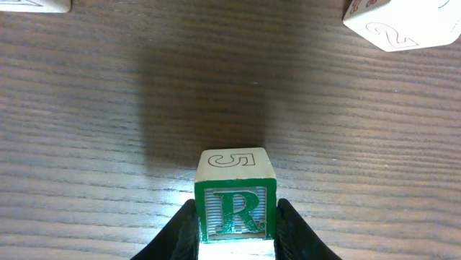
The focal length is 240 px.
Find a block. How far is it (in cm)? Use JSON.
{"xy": [235, 180], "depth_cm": 8.4}
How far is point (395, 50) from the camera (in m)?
0.106
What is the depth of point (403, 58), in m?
0.114
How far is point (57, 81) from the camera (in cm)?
9.9
